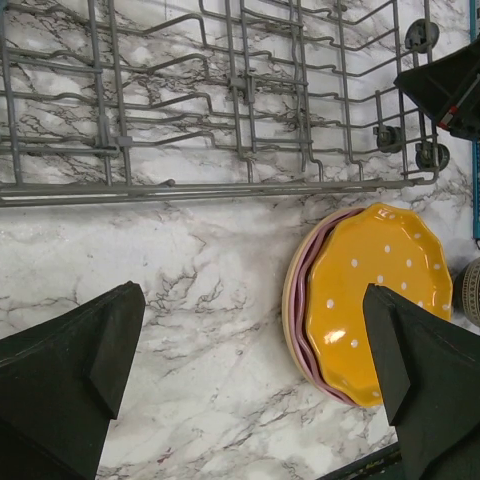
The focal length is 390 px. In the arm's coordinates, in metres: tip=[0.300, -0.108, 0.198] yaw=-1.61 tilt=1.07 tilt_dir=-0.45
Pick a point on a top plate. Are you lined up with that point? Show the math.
Top plate: at (383, 245)
Where the gripper would land, going straight down: (121, 281)
Error right in the picture ≈ 0.243 m
Error up in the picture ≈ 0.033 m
Picture right, in the arm's axes = (cos(yaw), sin(yaw)) = (cos(-1.61), sin(-1.61)) = (-0.039, -0.999)
Picture up, in the arm's axes = (-sin(yaw), cos(yaw)) = (0.999, -0.039)
Move = error right × picture right + error up × picture up = 0.243 × (-0.039, -0.999) + 0.033 × (0.999, -0.039) = (0.023, -0.244) m
Goal = tip + move = (0.300, -0.108) + (0.023, -0.244) = (0.323, -0.352) m
Length of the move = √(0.023² + (-0.244)²) = 0.245 m
Lined up (within 0.02 m)? 0.245 ≥ 0.02, so no
